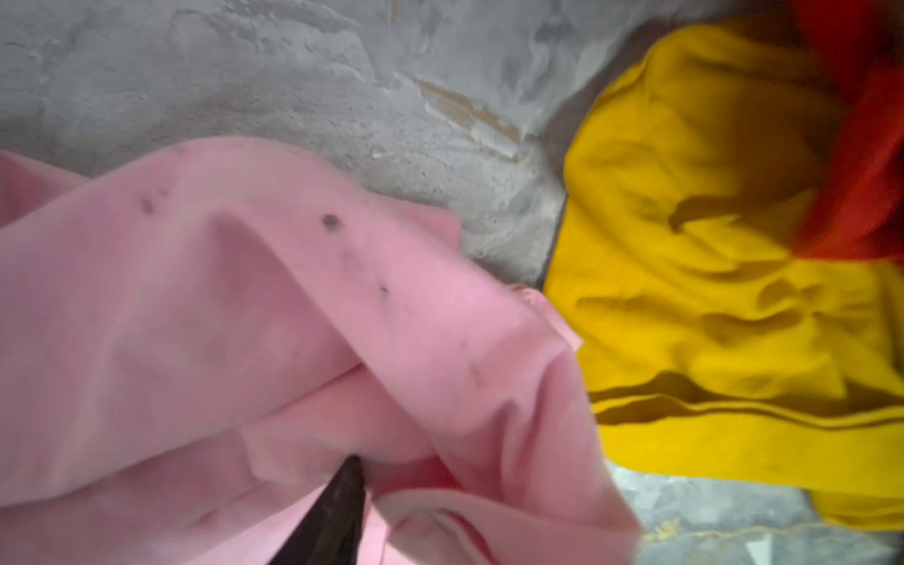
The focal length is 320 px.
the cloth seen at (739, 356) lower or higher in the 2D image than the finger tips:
Higher
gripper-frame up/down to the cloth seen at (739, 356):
Up by 2.0 centimetres
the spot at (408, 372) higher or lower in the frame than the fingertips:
Higher
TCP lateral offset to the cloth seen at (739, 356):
Right by 10.2 centimetres
